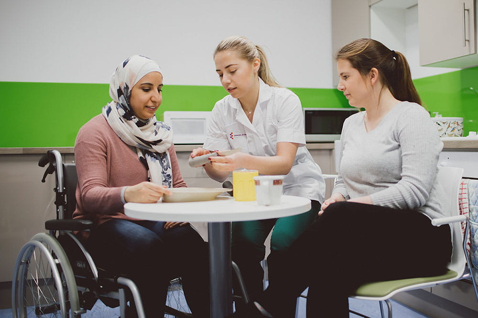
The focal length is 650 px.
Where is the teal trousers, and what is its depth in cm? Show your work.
Location: (256, 246)
Edge pixels: (234, 290), (312, 200)
Apparent span = sqrt((312 - 234)**2 + (290 - 200)**2) = 119 px
Actual span ~ 52.9 cm
Distance from the camera = focal length * actual span / apparent span = 650 * 52.9 / 119 = 288.9 cm
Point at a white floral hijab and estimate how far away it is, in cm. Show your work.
Location: (135, 126)
Edge pixels: (120, 64), (168, 187)
Apparent span = sqrt((168 - 120)**2 + (187 - 64)**2) = 132 px
Actual span ~ 56.8 cm
Distance from the camera = focal length * actual span / apparent span = 650 * 56.8 / 132 = 279.7 cm
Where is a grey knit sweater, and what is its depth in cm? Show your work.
Location: (393, 160)
Edge pixels: (343, 126), (444, 195)
Apparent span = sqrt((444 - 343)**2 + (195 - 126)**2) = 122 px
Actual span ~ 47.9 cm
Distance from the camera = focal length * actual span / apparent span = 650 * 47.9 / 122 = 255.2 cm
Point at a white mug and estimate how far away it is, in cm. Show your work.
Location: (268, 189)
Edge pixels: (266, 204), (271, 175)
Apparent span = sqrt((271 - 266)**2 + (204 - 175)**2) = 29 px
Actual span ~ 10.4 cm
Distance from the camera = focal length * actual span / apparent span = 650 * 10.4 / 29 = 233.1 cm
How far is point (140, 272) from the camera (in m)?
2.49
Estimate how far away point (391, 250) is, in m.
2.37
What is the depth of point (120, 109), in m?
2.81
